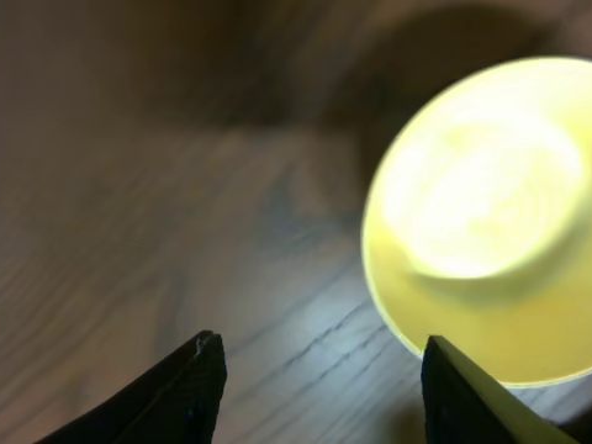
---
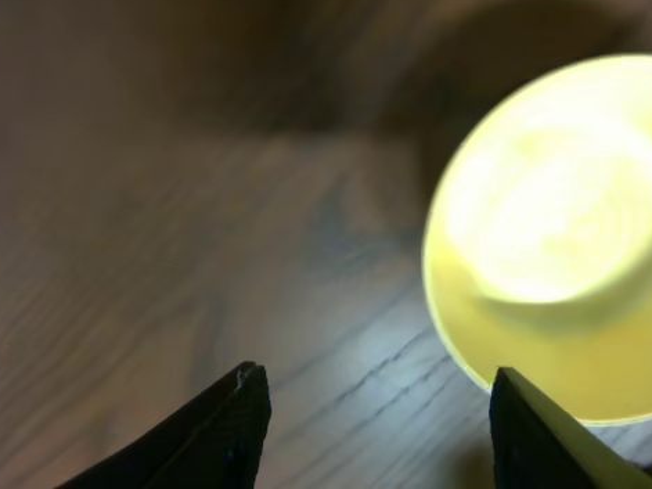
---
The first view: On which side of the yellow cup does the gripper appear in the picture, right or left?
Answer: left
